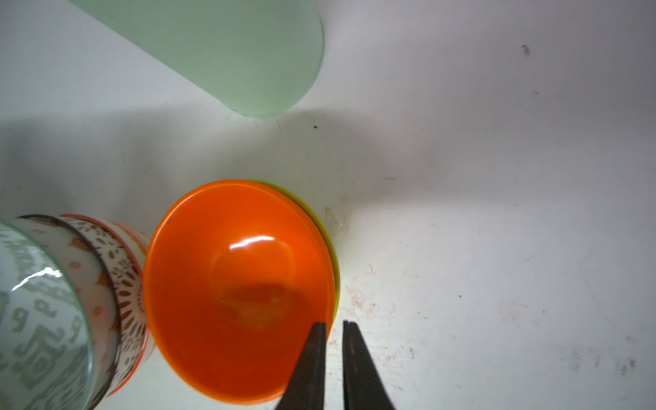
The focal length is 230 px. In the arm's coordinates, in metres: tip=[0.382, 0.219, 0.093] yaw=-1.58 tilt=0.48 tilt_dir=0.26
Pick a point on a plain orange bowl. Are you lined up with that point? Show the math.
Plain orange bowl: pixel (234, 284)
Going straight down, the gripper lands at: (336, 312)
Error right in the picture: about -0.069 m
Error up in the picture: about 0.001 m
Picture right, in the arm's axes = (cos(yaw), sin(yaw)) = (cos(-1.58), sin(-1.58)) = (-0.009, -1.000)
Picture up, in the arm's axes = (-sin(yaw), cos(yaw)) = (1.000, -0.009)
Move = error right * picture right + error up * picture up = -0.069 * (-0.009, -1.000) + 0.001 * (1.000, -0.009) = (0.002, 0.069) m
Goal = tip + move = (0.382, 0.219) + (0.002, 0.069) = (0.384, 0.288) m
Length of the move = sqrt(0.002^2 + 0.069^2) = 0.069 m
Lined up (within 0.02 m)? 0.069 >= 0.02, so no
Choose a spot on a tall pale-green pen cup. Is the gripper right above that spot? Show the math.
Tall pale-green pen cup: pixel (227, 53)
Going straight down, the gripper lands at: (336, 312)
Error right in the picture: about -0.054 m
Error up in the picture: about 0.120 m
Picture right, in the arm's axes = (cos(yaw), sin(yaw)) = (cos(-1.58), sin(-1.58)) = (-0.009, -1.000)
Picture up, in the arm's axes = (-sin(yaw), cos(yaw)) = (1.000, -0.009)
Move = error right * picture right + error up * picture up = -0.054 * (-0.009, -1.000) + 0.120 * (1.000, -0.009) = (0.120, 0.053) m
Goal = tip + move = (0.382, 0.219) + (0.120, 0.053) = (0.502, 0.272) m
Length of the move = sqrt(0.120^2 + 0.053^2) = 0.131 m
Lined up (within 0.02 m)? 0.131 >= 0.02, so no
